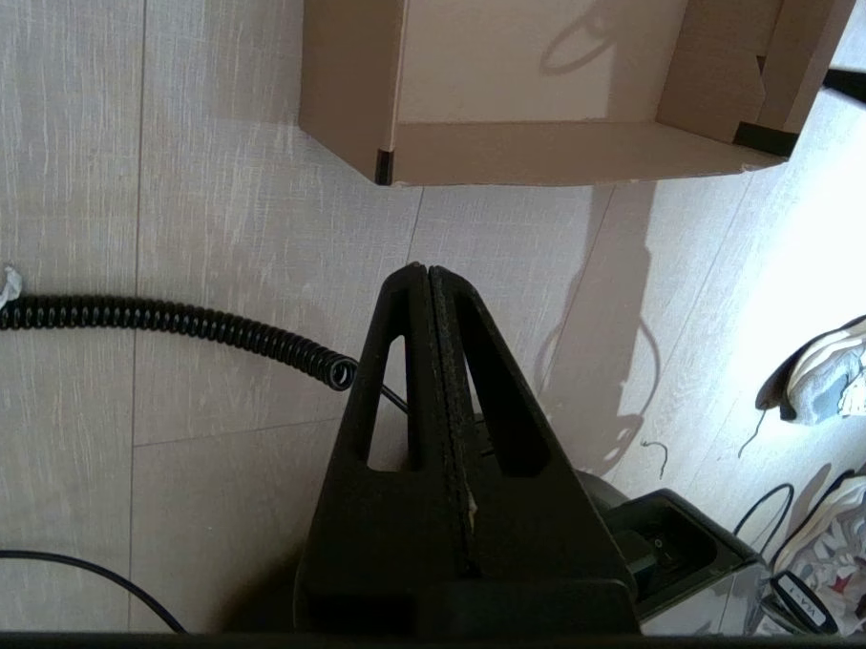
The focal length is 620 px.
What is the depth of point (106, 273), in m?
0.38
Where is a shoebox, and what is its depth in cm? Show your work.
Position in the image: (501, 73)
Edges: (302, 73), (824, 73)
Apparent size = 824 - 302 = 522 px
Real size ~ 33.9 cm
Depth = focal length * real size / apparent size = 620 * 33.9 / 522 = 40.3 cm
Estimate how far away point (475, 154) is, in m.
0.37
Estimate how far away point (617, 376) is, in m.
0.67
